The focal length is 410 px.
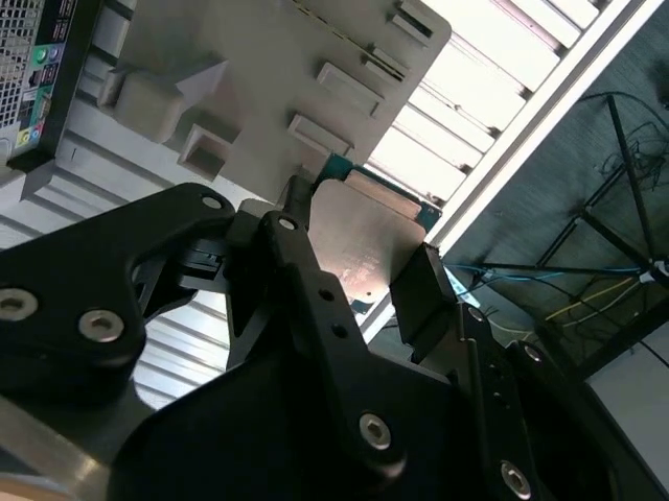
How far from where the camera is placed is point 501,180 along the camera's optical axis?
0.389 metres

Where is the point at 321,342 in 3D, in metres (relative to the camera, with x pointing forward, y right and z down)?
(0.072, -0.002, 0.016)

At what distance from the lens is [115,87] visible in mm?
310

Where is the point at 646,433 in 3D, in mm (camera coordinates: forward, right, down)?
(1080, 827, 490)

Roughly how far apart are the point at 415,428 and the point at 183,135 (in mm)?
349

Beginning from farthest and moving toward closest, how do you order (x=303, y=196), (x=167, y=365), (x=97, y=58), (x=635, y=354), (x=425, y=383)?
(x=635, y=354), (x=167, y=365), (x=97, y=58), (x=303, y=196), (x=425, y=383)

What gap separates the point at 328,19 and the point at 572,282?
4.658 ft

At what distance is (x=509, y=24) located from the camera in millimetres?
326

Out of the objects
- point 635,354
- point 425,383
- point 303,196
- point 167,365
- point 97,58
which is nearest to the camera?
point 425,383

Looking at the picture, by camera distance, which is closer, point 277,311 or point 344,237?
point 277,311

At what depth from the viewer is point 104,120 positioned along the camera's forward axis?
358 mm

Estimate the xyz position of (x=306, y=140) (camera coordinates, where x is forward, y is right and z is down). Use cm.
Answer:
(35.1, -2.2, -9.2)

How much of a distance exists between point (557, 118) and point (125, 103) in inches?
13.44

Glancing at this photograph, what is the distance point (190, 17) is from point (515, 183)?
1155 millimetres

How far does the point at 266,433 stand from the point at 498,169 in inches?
14.76

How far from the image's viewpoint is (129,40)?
0.323m

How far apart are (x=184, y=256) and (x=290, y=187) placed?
49 millimetres

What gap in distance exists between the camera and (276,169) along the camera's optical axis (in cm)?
37.6

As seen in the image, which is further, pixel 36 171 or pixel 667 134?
pixel 667 134

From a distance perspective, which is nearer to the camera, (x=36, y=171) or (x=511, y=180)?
(x=36, y=171)

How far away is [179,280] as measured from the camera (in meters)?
0.102

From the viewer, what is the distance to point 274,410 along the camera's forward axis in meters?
0.067

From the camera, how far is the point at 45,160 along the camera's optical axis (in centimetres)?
34.8
